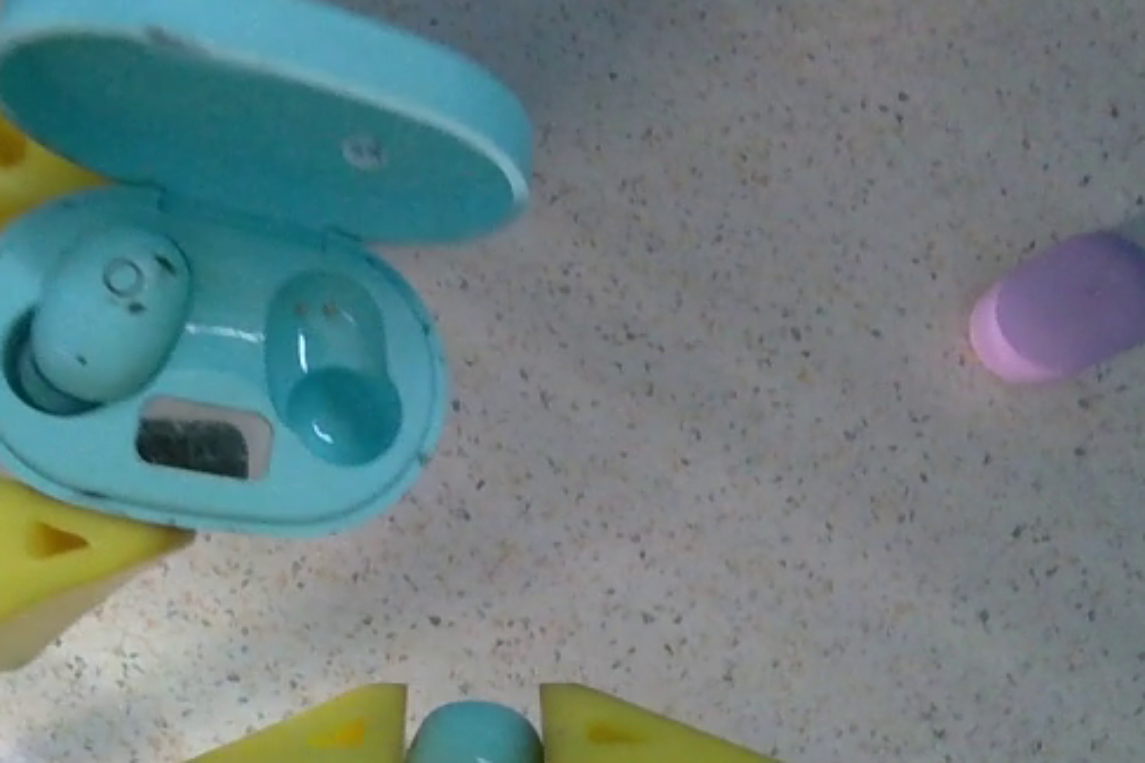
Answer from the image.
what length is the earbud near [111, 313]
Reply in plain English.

The physical length of the earbud near [111, 313] comes to roughly 0.9 inches.

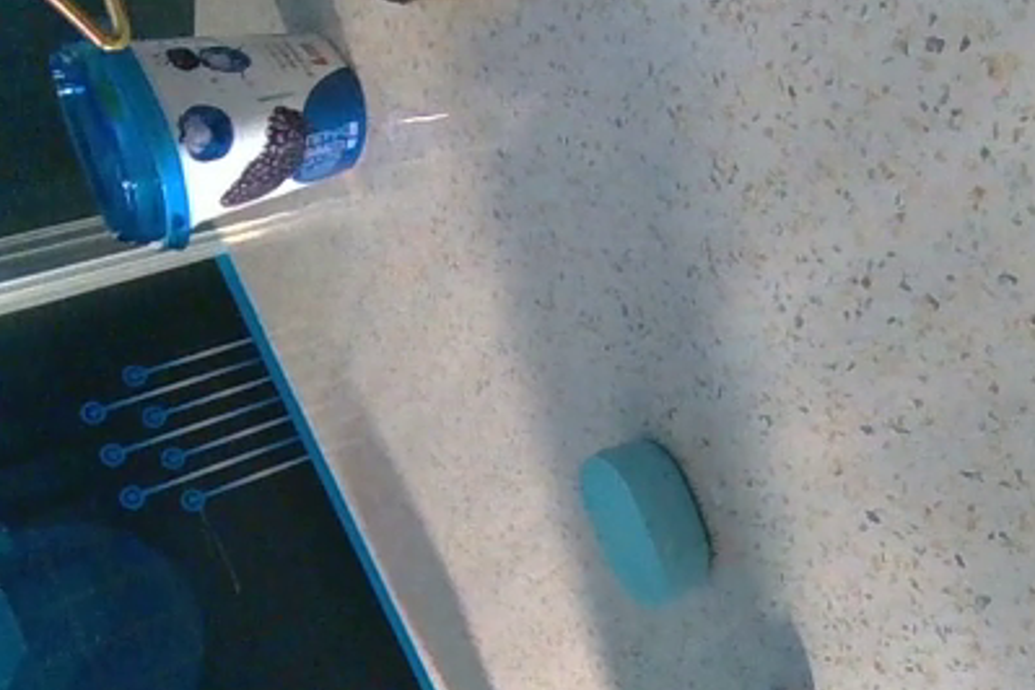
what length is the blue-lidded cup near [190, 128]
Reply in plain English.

The physical length of the blue-lidded cup near [190, 128] comes to roughly 5.0 inches.

